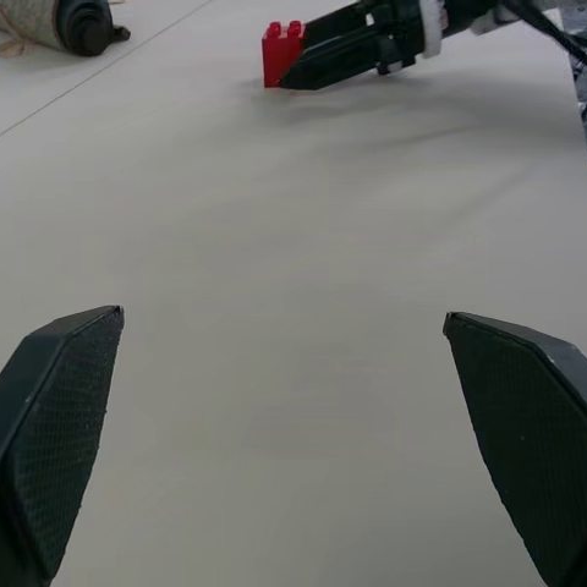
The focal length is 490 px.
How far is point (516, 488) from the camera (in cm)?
7.5
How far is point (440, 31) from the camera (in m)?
0.329
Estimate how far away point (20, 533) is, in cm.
6.1
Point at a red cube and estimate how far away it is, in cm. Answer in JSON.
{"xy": [283, 53], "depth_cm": 36.5}
